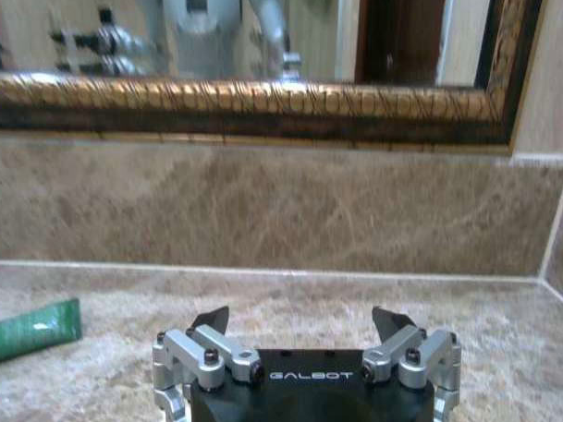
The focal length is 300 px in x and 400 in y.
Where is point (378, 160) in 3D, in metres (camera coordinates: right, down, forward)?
(0.115, -0.045, 0.355)

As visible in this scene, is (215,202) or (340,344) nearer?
(340,344)

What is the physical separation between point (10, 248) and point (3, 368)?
0.179 metres

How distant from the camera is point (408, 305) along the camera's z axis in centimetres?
34.1

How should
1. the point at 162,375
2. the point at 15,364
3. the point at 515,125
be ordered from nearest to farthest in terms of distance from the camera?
the point at 162,375
the point at 15,364
the point at 515,125

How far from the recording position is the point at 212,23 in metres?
1.071

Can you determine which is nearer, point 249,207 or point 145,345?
point 145,345

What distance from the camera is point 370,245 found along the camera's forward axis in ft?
1.242

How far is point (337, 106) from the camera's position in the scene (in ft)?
1.097

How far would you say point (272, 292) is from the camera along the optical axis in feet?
1.172

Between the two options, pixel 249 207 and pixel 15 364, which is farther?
pixel 249 207

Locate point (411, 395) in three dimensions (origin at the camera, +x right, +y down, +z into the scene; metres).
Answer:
(0.049, 0.052, 0.111)

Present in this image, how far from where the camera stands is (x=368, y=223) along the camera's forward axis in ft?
1.221

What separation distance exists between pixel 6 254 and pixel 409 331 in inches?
19.24

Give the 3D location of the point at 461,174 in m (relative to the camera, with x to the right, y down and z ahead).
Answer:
(0.216, -0.032, 0.356)

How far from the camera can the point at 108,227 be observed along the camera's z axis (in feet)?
1.256

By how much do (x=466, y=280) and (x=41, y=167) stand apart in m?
0.540

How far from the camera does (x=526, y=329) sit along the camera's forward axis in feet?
1.027

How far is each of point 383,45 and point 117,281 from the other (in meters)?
1.365

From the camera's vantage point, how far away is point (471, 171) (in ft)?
1.162

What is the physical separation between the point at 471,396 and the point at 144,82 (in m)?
0.398

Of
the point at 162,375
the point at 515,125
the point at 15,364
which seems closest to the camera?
the point at 162,375

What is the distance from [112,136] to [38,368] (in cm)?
19.5
